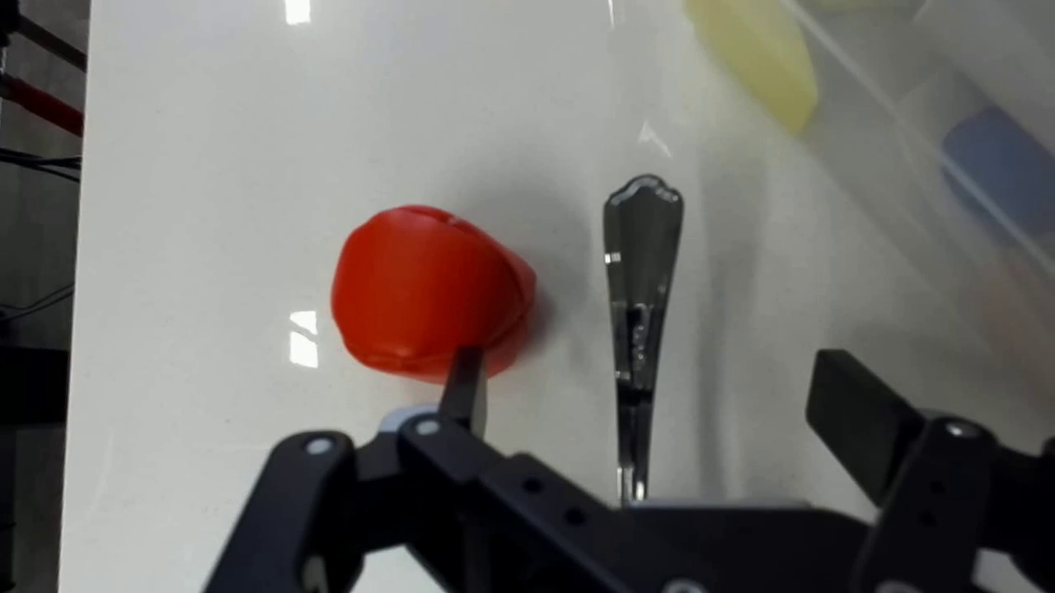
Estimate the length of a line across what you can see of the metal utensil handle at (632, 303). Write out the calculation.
Real size ~ 7.2 cm
Endpoints: (617, 444), (647, 174)
Apparent size = sqrt((647 - 617)**2 + (444 - 174)**2) = 272 px
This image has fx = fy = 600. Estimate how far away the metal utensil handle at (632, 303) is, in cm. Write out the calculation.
Depth = focal length * real size / apparent size = 600 * 7.2 / 272 = 15.9 cm
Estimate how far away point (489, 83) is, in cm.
22.4
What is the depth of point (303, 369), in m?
0.219
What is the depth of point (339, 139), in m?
0.232
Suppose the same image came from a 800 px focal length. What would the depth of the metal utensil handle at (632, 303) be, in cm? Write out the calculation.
Depth = focal length * real size / apparent size = 800 * 7.2 / 272 = 21.2 cm
